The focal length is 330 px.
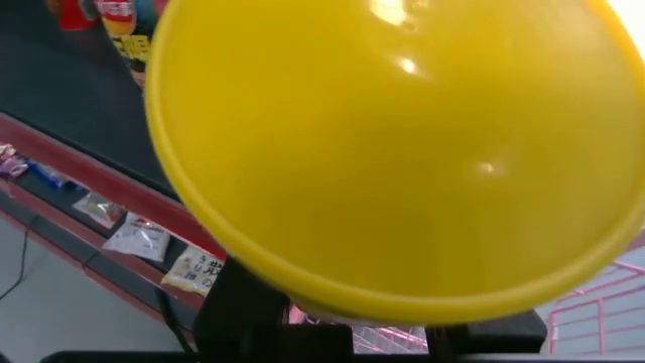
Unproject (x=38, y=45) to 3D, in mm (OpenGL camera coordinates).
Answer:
(-492, 237, -567)

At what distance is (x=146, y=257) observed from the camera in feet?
2.47

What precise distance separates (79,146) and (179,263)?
0.40 meters

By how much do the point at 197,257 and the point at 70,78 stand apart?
0.42 metres

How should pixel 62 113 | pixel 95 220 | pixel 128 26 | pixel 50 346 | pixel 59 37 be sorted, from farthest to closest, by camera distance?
pixel 50 346, pixel 95 220, pixel 59 37, pixel 62 113, pixel 128 26

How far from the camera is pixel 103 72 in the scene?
19.91 inches

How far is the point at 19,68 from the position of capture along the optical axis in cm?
51.5

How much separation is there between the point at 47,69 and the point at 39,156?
0.626ft

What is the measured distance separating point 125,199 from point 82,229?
0.61m

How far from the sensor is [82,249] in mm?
1223

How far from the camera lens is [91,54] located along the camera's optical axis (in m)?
0.54

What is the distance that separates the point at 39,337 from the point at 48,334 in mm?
29

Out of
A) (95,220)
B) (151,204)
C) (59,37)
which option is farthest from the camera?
(95,220)

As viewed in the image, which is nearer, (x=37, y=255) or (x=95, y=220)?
(x=95, y=220)

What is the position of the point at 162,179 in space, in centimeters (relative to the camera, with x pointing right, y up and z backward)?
(-17.2, 0.3, -35.3)

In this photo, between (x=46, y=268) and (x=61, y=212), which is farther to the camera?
(x=46, y=268)

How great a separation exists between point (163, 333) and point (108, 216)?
53.9cm

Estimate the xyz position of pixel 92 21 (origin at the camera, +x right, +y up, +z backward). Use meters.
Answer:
(-0.421, 0.294, -0.597)

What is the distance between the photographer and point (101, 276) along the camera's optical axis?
1176 millimetres

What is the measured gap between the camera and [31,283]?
1.24 metres

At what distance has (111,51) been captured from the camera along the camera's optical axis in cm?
55.1

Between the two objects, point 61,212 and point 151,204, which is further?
point 61,212

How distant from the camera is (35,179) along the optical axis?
0.90m
